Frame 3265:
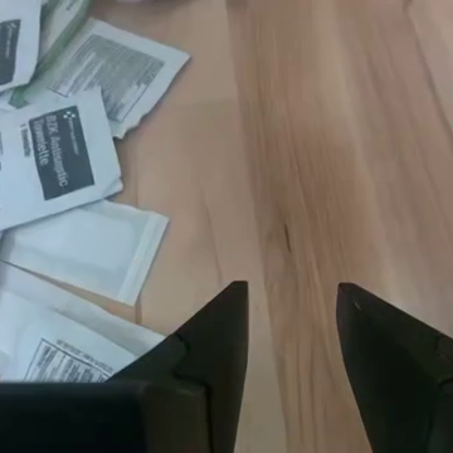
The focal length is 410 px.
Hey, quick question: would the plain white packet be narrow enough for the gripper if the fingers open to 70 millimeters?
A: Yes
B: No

A

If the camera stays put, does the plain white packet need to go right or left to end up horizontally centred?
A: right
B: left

A

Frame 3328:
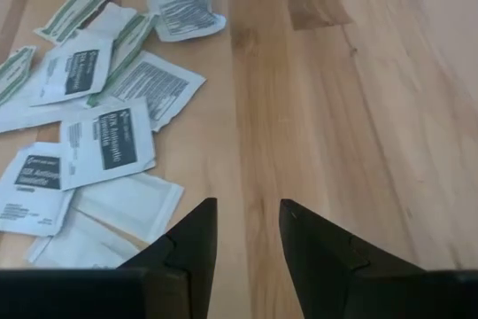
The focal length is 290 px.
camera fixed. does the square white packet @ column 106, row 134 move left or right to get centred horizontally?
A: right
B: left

A

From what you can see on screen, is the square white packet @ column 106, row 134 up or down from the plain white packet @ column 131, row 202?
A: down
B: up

B

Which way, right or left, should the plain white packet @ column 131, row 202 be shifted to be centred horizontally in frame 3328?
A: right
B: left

A

